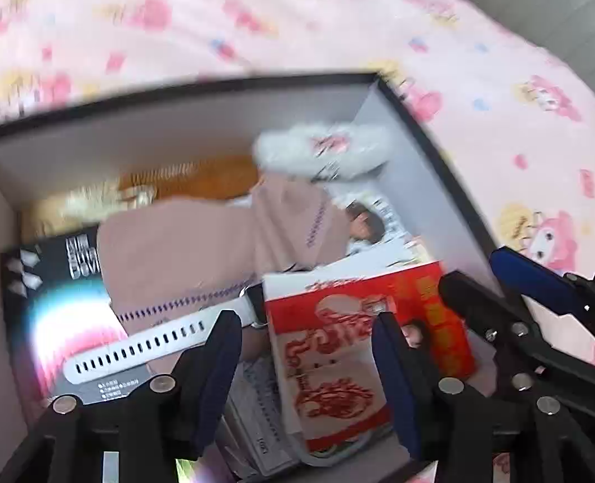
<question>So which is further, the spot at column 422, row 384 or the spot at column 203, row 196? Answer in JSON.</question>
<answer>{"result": "spot at column 203, row 196"}</answer>
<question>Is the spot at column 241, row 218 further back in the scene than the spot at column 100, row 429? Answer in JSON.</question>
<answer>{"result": true}</answer>
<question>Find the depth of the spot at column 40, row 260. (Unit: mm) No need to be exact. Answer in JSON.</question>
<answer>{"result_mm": 164}</answer>
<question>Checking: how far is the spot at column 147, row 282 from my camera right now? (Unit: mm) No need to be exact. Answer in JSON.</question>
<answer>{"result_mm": 172}</answer>
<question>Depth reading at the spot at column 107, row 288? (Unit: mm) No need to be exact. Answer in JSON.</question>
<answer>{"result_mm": 167}</answer>
